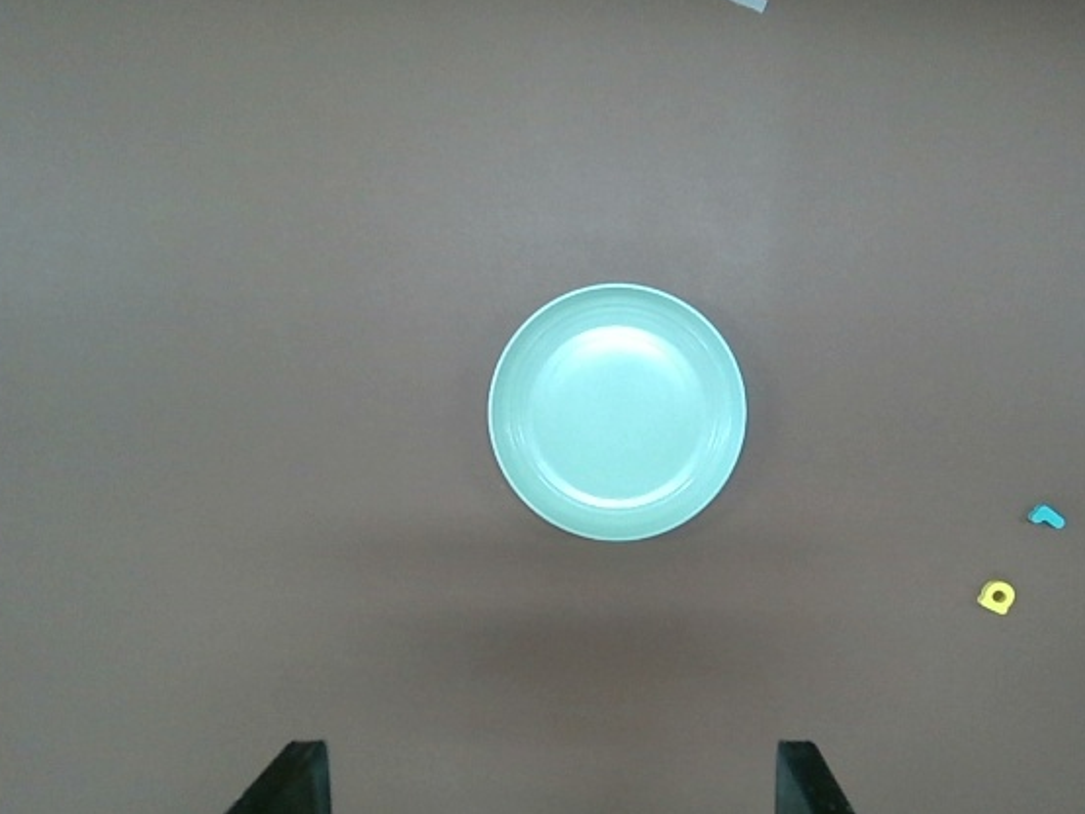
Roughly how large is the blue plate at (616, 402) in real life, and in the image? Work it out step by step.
Actual size ~ 19.6 cm
Edge pixels: (489, 411), (745, 411)
Apparent size = 745 - 489 = 256 px
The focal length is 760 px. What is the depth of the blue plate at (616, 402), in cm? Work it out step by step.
Depth = focal length * actual size / apparent size = 760 * 19.6 / 256 = 58.2 cm
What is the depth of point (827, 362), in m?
0.60
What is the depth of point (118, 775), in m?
0.65
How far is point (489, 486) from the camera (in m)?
0.61
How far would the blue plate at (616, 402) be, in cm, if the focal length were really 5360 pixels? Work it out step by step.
Depth = focal length * actual size / apparent size = 5360 * 19.6 / 256 = 410.4 cm
